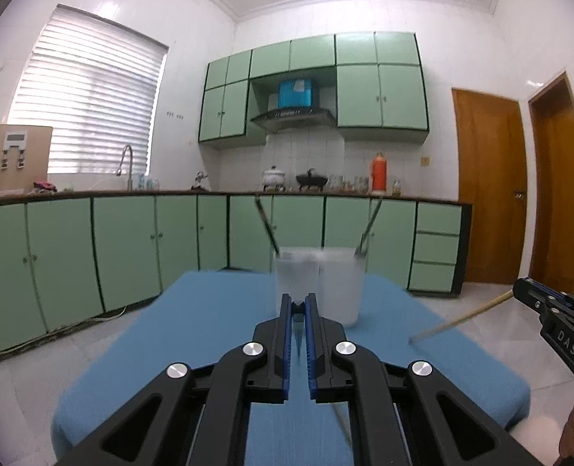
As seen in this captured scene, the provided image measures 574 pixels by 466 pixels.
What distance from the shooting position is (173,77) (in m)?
1.96

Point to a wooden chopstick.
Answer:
(458,322)

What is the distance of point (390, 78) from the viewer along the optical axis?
164.4 cm

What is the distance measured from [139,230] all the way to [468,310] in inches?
91.34

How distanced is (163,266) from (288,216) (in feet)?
3.51

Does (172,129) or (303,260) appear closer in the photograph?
(303,260)

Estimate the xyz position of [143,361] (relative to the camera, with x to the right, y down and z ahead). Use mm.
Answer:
(-191, 166, 250)

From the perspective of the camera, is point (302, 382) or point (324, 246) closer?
point (302, 382)

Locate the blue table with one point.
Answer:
(177, 345)

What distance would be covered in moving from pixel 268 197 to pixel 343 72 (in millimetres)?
1317

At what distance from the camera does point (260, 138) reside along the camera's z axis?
2510mm

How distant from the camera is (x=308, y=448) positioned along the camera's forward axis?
0.496ft

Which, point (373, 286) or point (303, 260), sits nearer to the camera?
point (303, 260)

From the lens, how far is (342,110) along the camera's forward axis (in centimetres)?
185.2

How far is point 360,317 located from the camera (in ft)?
1.37

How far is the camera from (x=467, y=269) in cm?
194.3

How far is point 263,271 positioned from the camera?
2.22 m

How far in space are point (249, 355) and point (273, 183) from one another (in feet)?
7.47

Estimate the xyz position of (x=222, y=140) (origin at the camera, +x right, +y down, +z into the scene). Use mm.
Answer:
(-686, -981, 2415)
